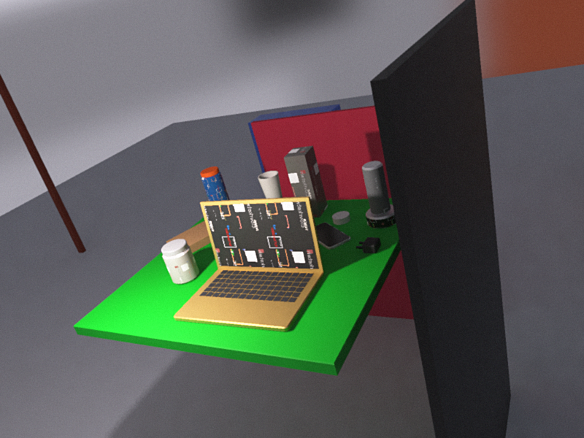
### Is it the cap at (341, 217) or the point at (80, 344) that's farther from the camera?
the point at (80, 344)

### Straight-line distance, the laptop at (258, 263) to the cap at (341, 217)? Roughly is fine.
0.3 m

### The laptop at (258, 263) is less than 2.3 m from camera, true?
yes

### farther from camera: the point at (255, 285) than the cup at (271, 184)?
no

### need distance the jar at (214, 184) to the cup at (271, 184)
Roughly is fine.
0.2 m

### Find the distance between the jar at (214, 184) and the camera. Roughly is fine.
1.6 m

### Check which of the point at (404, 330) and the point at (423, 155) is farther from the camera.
the point at (404, 330)

